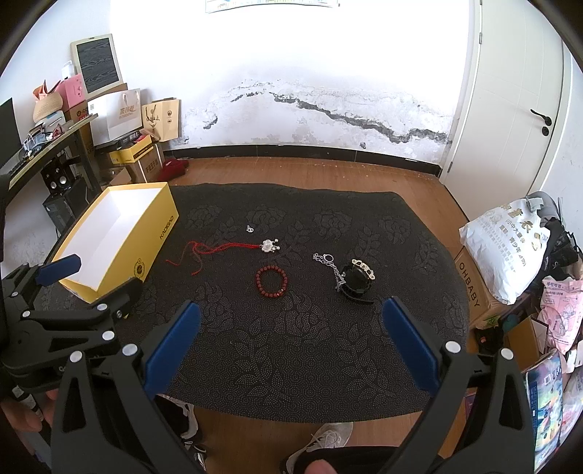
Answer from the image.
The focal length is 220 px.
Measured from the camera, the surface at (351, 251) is 46.2 cm away.
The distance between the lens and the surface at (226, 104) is 140.4 cm.
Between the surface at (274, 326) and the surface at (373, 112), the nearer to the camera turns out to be the surface at (274, 326).
